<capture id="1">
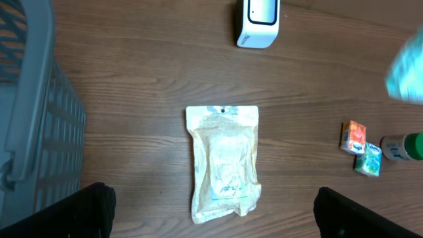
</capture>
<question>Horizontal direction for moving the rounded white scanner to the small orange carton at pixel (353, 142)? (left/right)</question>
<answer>Right</answer>
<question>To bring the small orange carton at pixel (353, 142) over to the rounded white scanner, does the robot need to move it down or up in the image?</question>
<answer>Up</answer>
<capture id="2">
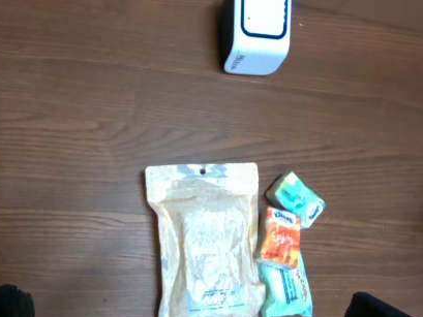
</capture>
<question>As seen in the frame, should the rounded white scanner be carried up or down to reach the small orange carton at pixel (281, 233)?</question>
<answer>Down</answer>
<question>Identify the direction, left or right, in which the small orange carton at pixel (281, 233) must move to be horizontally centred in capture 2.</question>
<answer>Left</answer>
